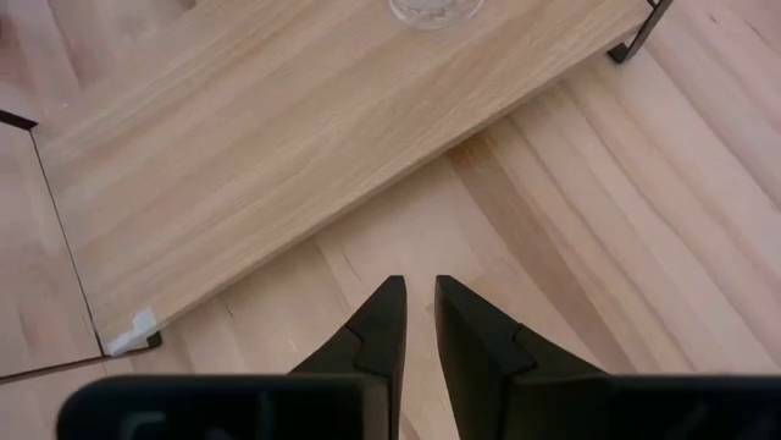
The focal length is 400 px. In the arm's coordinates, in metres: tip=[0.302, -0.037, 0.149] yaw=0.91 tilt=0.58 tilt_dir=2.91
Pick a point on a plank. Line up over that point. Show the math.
Plank: pixel (215, 153)
Spot straight below the gripper: (468, 289)
Gap right in the picture ≈ -0.166 m
Gap up in the picture ≈ 0.091 m
Picture right, in the arm's axes = (cos(yaw), sin(yaw)) = (cos(0.91), sin(0.91)) = (0.614, 0.790)
Picture up, in the arm's axes = (-sin(yaw), cos(yaw)) = (-0.790, 0.614)
Move = gap right × picture right + gap up × picture up = -0.166 × (0.614, 0.790) + 0.091 × (-0.790, 0.614) = (-0.174, -0.075) m
Goal = tip + move = (0.302, -0.037) + (-0.174, -0.075) = (0.128, -0.112) m
Length of the move = √((-0.174)² + (-0.075)²) = 0.189 m
Lined up before the move (within 0.02 m)? 0.189 ≥ 0.02, so no
